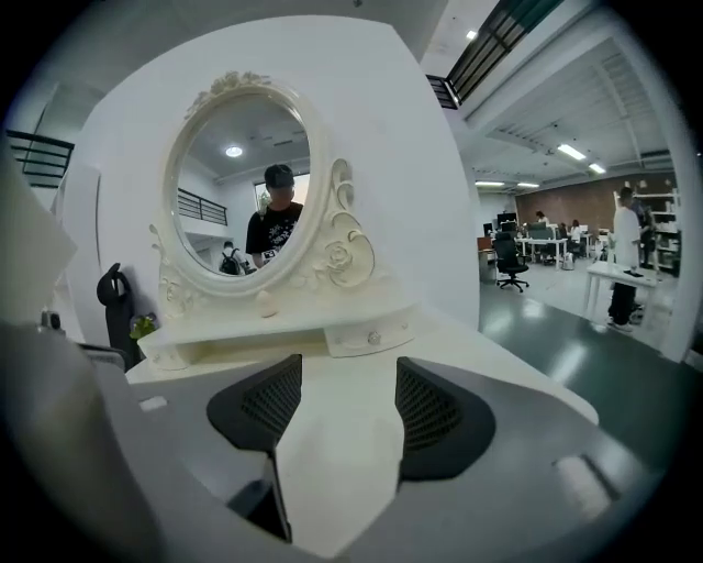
distance from camera to the point at (472, 274)	45.7 cm
nearer to lens (the point at (281, 417) / the point at (383, 168))	The point at (281, 417)
which farther the point at (454, 372) or the point at (460, 277)	The point at (460, 277)
